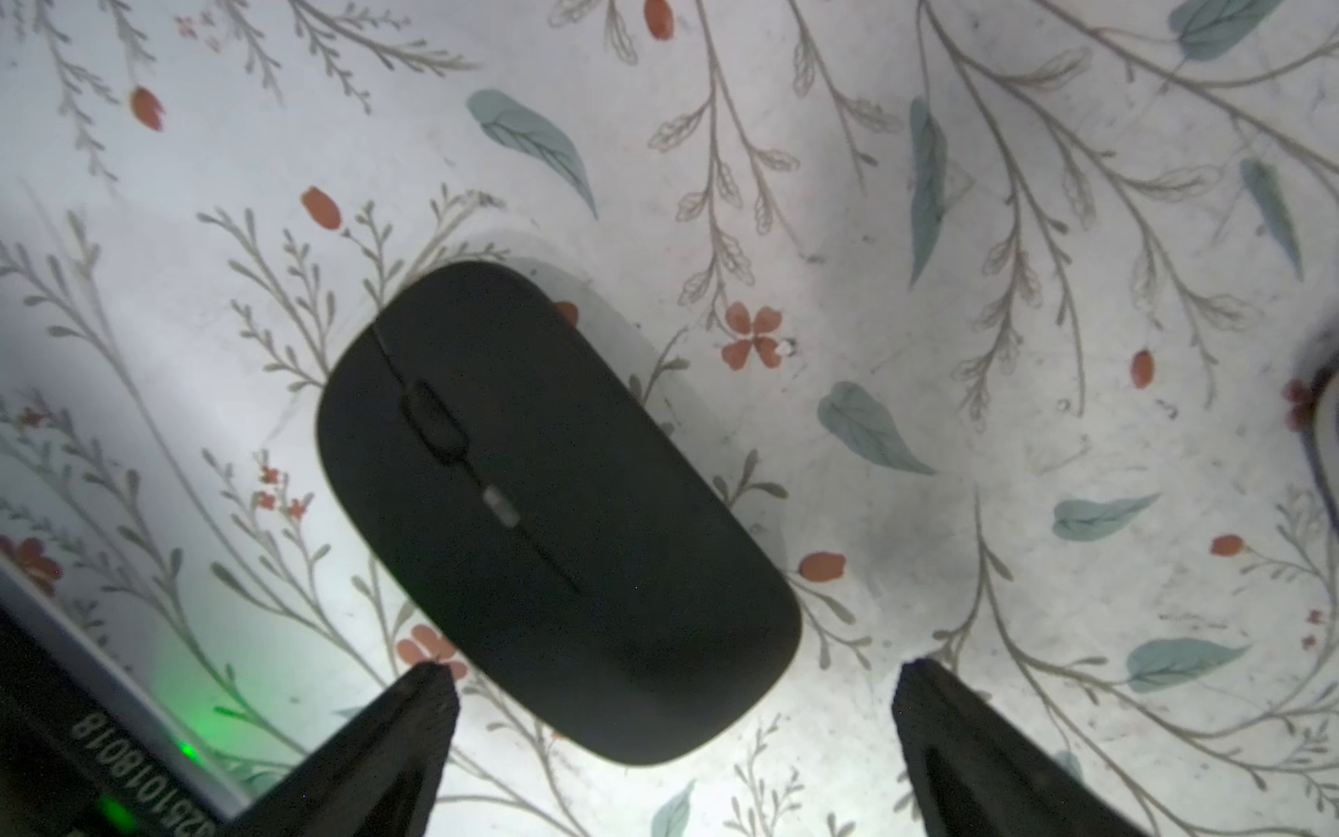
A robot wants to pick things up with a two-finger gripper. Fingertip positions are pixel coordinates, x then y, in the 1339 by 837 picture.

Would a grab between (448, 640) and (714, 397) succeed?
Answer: Yes

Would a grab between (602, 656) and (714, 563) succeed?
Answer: No

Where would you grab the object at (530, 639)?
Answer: [[415, 624], [720, 382]]

